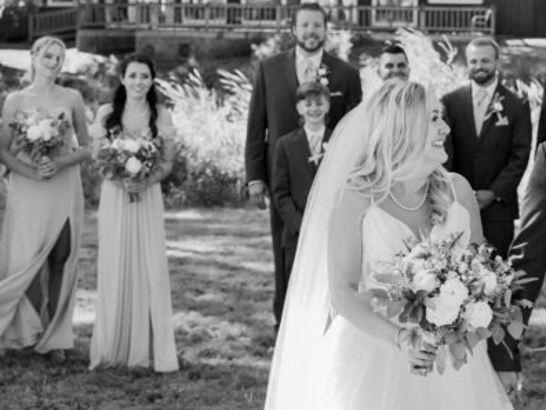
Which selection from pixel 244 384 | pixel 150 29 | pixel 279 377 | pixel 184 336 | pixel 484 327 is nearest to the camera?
pixel 484 327

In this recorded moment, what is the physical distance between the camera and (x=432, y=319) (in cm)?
392

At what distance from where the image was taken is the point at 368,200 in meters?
4.46

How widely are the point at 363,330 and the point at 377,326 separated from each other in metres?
0.08

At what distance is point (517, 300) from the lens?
4.17 metres

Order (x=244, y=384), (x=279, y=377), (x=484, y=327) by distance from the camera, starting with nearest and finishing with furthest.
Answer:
1. (x=484, y=327)
2. (x=279, y=377)
3. (x=244, y=384)

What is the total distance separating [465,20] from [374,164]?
38.5m

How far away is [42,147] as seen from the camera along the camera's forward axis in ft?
27.5

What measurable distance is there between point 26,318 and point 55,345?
0.97ft

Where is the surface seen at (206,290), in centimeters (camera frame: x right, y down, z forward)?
(-59, 76, 1100)

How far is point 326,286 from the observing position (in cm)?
491

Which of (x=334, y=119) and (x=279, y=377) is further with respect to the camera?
(x=334, y=119)

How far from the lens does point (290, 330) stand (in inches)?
200

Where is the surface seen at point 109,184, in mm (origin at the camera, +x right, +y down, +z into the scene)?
(-1093, -142, 8330)

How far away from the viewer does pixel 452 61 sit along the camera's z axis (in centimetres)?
1870

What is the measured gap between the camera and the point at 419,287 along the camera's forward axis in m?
3.93

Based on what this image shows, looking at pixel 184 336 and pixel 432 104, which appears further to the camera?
pixel 184 336

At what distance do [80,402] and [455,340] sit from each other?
158 inches

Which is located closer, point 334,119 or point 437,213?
point 437,213

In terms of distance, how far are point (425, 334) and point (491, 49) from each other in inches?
187

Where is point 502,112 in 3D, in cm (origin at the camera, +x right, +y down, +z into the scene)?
(158, -64, 834)

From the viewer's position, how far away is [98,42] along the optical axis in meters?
39.8

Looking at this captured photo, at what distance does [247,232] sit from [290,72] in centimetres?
575
